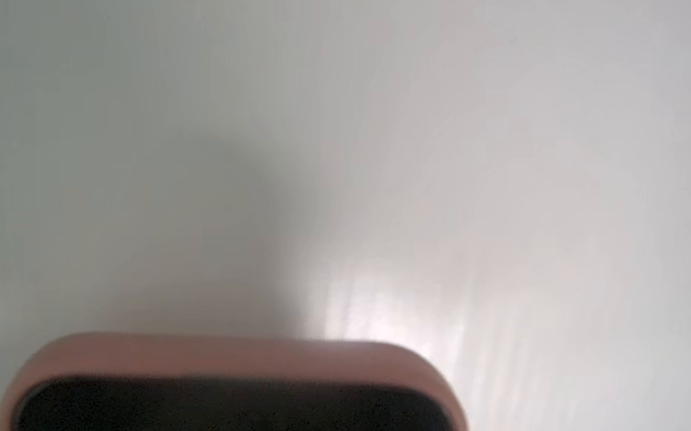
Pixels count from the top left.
Prompt: Is pixel 32,95 nearer the camera than pixel 575,248, or is it the reverse?
A. pixel 32,95 B. pixel 575,248
Response: A

Prompt: How far is pixel 120,215 from me, looking through this camera?
A. 5.2 in B. 3.4 in
Response: B

Prompt: What distance separates pixel 653,149 from the camera?
A. 3.2 in B. 5.1 in
Response: B

Prompt: Pixel 137,28 and pixel 631,42: which is further from the camera?
A. pixel 137,28 B. pixel 631,42
Response: B

